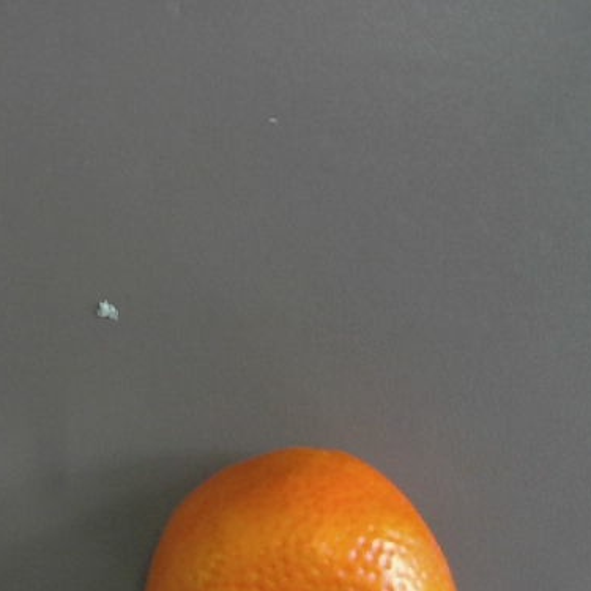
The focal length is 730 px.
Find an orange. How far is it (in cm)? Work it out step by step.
Position in the image: (298, 539)
Opposite edges: (161, 538), (434, 538)
Span in the image = 434 - 161 = 273 px
Actual span ~ 6.0 cm
Distance = focal length * actual span / span in the image = 730 * 6.0 / 273 = 16.0 cm
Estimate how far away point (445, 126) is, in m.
0.20
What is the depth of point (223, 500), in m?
0.16
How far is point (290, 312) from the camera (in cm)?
20.3
